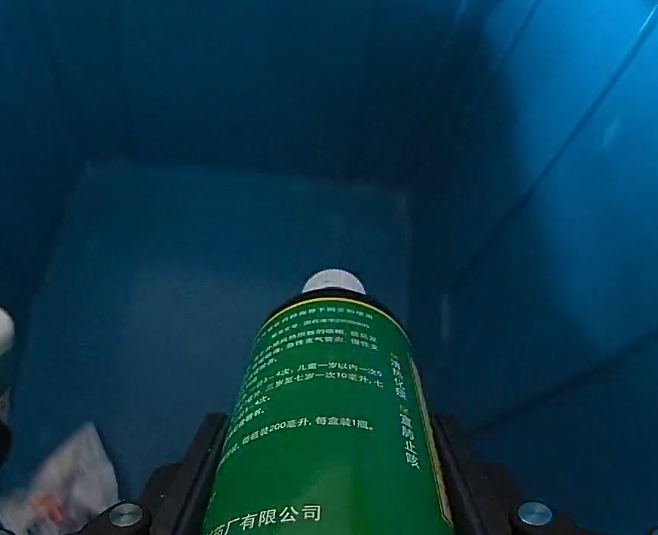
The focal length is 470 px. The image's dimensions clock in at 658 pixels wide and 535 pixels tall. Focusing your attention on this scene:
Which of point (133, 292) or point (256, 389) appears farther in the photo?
point (133, 292)

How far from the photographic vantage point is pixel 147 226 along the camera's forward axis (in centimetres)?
37.1

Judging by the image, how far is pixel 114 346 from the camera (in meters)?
0.326

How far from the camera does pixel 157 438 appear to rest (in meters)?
0.303

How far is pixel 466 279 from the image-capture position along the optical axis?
0.914ft

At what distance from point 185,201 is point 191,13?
0.547 feet

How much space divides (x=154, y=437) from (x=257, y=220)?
7.58 inches

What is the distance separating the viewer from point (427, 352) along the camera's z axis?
0.320m

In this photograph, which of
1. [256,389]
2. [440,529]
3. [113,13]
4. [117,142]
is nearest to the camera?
[440,529]

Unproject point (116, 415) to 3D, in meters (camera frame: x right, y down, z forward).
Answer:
(-0.157, 0.107, 0.305)

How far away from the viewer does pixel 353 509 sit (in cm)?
7.2

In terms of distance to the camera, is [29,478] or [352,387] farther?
[29,478]

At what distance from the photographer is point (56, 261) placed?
34.6cm

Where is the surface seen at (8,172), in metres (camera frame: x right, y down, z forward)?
(-0.229, -0.071, 0.271)

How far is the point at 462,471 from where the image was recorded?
0.091 meters

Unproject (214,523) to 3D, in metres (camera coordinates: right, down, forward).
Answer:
(-0.022, 0.048, 0.077)

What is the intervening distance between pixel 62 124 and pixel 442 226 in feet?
1.032

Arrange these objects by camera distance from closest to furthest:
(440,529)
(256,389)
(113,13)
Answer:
(440,529)
(256,389)
(113,13)

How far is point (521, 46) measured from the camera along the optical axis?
0.225 meters

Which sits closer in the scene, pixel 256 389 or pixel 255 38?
pixel 256 389

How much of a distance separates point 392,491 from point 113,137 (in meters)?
0.383

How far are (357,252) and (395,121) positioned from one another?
0.111 m
